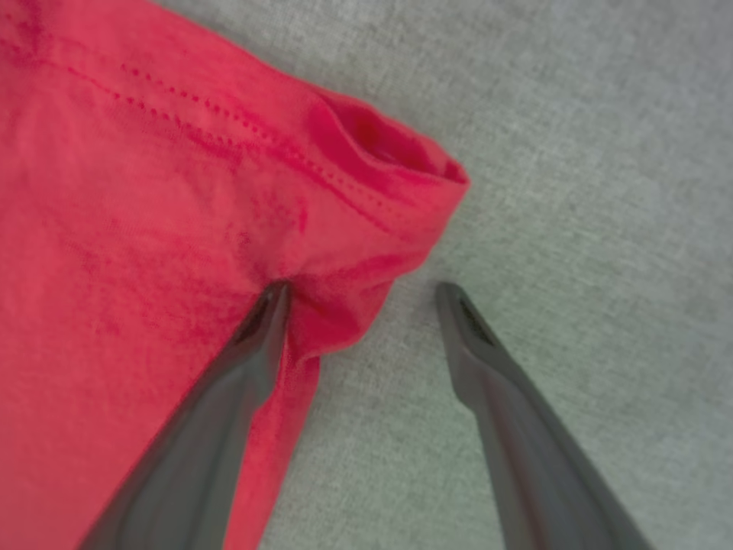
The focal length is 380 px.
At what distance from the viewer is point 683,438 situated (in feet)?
0.37

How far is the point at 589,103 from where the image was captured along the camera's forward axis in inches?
3.27

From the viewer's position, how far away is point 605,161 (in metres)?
0.09

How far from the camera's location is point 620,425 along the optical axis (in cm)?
11.1

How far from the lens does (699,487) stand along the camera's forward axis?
12.0 cm

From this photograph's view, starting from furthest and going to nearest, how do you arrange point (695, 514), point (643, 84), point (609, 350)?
point (695, 514) > point (609, 350) > point (643, 84)

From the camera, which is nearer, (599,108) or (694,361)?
(599,108)

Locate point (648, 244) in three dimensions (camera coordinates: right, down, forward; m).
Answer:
(0.071, -0.008, 0.094)

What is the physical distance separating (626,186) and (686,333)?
0.05m

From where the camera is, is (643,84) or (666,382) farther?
(666,382)

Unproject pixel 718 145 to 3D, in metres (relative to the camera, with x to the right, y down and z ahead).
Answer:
(0.084, -0.031, 0.086)

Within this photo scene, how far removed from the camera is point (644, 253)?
95mm

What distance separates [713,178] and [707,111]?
0.02m

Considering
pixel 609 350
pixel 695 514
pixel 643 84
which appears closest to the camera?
pixel 643 84

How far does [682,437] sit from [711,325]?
0.126 feet

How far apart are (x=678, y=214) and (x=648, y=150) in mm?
19

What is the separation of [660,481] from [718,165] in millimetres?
98

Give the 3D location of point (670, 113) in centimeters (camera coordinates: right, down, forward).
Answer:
(7.0, -3.7, 8.4)

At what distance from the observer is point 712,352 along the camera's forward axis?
0.343ft

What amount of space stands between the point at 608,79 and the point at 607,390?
0.269 feet

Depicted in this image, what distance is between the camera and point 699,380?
4.22 inches

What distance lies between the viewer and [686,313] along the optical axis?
100 millimetres

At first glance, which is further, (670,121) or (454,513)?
(454,513)
